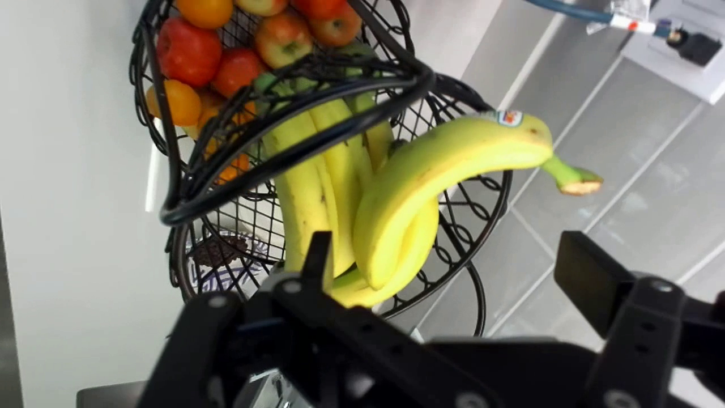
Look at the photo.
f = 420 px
Prompt: What's the additional depth of the spot at (56, 301) compared with the spot at (653, 262)? Answer in inches. Leave out the unit.
Response: 8.9

Prompt: need distance the spot at (178, 24) to the spot at (491, 356)
Answer in inches. Leave out the unit.
Response: 17.5

Prompt: Depth reading at the spot at (634, 217)? Answer in inches. Leave out the unit.
Response: 17.7

Prompt: Which one is deeper in the image, the spot at (491, 356) or the spot at (703, 116)?
Response: spot at (703, 116)

Prompt: How far is it from the spot at (634, 217) over to the spot at (56, 301)? Answer in inches. Leave out the unit.
Response: 32.2

